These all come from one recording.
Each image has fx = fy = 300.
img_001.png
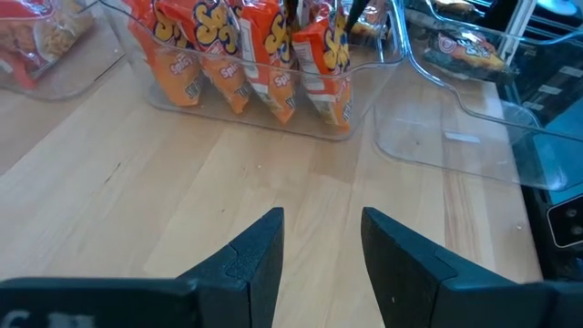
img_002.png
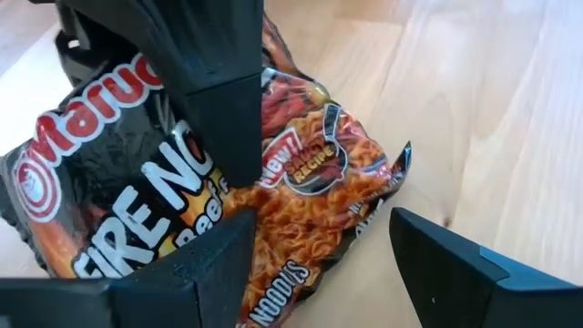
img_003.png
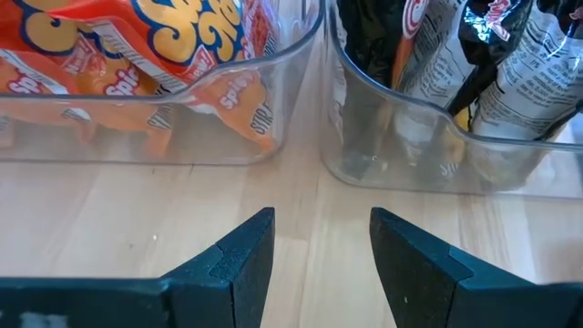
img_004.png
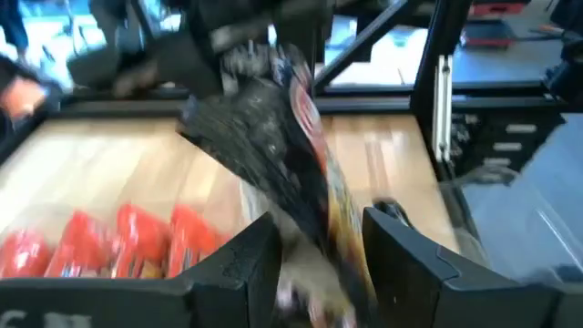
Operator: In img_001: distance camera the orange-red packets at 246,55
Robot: 9.9 in.
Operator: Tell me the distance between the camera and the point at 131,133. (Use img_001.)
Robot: 11.1 in.
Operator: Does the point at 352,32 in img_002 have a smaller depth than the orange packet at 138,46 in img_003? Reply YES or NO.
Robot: NO.
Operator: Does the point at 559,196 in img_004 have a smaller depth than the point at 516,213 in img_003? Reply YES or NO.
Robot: NO.
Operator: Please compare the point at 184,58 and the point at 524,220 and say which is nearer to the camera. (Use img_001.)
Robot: The point at 184,58.
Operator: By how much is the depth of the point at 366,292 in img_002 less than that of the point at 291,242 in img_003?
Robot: 2.4 in.
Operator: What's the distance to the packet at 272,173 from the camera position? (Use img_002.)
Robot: 4.1 in.
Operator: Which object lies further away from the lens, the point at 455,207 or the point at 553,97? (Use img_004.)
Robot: The point at 553,97.
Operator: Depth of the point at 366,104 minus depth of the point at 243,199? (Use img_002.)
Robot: 2.1 in.
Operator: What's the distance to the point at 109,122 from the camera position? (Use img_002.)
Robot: 3.7 in.
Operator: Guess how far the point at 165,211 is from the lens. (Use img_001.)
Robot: 9.6 in.
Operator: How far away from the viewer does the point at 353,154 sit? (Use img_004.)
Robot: 18.8 in.
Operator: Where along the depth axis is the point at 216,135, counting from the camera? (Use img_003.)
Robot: 7.7 in.
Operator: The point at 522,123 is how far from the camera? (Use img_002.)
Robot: 5.4 in.
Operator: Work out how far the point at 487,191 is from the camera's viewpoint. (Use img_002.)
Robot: 5.0 in.
